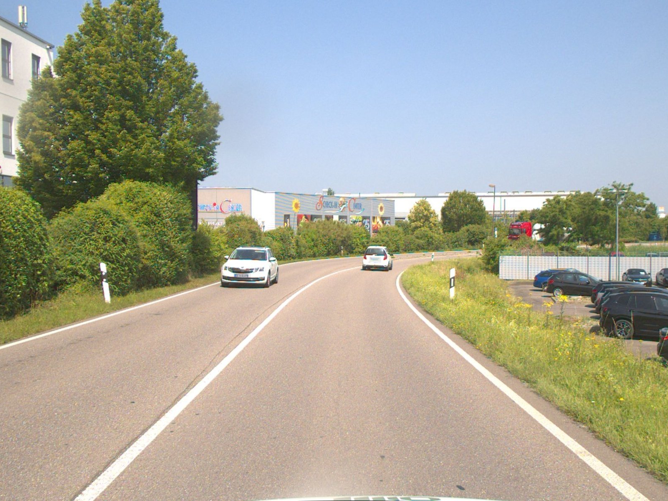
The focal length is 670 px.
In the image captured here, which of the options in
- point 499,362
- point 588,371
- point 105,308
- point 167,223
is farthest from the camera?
point 167,223

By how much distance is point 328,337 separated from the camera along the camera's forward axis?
11.8 meters

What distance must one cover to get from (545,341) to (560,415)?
329 cm

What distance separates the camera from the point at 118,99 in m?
24.0

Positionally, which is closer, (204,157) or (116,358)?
(116,358)

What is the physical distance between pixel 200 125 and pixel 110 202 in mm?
5204

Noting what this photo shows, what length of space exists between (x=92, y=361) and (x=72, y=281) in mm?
9192

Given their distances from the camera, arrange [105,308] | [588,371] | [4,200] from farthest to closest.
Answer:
[105,308] → [4,200] → [588,371]

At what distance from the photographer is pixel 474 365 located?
9082 millimetres

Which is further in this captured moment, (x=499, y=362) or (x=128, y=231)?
(x=128, y=231)

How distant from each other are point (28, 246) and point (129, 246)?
5275mm

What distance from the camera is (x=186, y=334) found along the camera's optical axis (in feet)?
39.5

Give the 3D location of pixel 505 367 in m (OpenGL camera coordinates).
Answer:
(2.28, -1.48, -8.91)

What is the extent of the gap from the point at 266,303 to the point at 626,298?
14.8 m

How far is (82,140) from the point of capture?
2392 cm

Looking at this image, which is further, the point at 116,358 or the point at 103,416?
the point at 116,358

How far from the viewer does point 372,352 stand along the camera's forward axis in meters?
10.2

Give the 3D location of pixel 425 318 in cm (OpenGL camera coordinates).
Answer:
(208, -147, -1524)

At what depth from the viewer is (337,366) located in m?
8.90

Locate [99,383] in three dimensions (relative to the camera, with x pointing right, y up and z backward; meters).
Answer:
(-2.65, -1.44, -7.69)

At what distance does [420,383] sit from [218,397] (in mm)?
2346

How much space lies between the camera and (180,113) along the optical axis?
25.6 meters

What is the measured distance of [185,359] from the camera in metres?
9.38
